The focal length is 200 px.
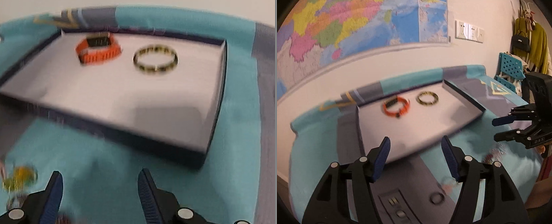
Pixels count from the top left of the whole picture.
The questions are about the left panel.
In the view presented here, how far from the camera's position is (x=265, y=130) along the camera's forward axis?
0.599 ft

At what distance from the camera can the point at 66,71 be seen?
11.41 inches

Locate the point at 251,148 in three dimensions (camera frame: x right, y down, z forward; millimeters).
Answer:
(111, 32, 172)

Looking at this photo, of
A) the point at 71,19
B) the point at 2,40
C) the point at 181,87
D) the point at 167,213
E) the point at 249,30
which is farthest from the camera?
the point at 2,40

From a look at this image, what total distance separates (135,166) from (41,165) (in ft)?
0.308

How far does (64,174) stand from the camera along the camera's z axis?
17.4 centimetres

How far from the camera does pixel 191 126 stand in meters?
0.197

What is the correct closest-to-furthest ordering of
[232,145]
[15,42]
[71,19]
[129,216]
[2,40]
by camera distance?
[129,216]
[232,145]
[71,19]
[15,42]
[2,40]

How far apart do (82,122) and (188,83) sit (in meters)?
0.134

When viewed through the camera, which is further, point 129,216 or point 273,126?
point 273,126

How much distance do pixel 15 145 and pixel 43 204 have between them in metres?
0.161

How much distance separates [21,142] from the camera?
0.672ft

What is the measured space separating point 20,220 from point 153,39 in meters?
0.289

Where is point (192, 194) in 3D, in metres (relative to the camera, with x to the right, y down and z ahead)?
(0.046, 0.064, 0.150)

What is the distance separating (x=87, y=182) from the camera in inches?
6.54

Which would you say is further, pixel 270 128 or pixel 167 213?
pixel 270 128

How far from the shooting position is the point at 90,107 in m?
0.229

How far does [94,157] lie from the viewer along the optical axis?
184 millimetres

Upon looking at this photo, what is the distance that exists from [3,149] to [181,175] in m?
0.198

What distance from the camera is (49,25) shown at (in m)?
0.434

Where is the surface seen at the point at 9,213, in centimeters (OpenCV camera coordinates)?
(-5.1, 4.2, 6.4)

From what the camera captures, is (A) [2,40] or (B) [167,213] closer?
(B) [167,213]

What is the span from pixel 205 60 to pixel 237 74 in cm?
5.0
